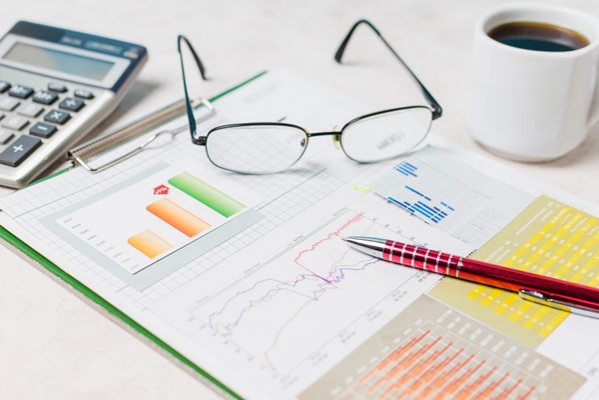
> How long is the eyeglasses @ [296, 138], as best you can tell? (in centimetres) Format: JSON
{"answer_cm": 13.8}
> Quick one: depth of the eyeglasses @ [296, 138]? (in centimetres) Format: JSON
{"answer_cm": 55.5}
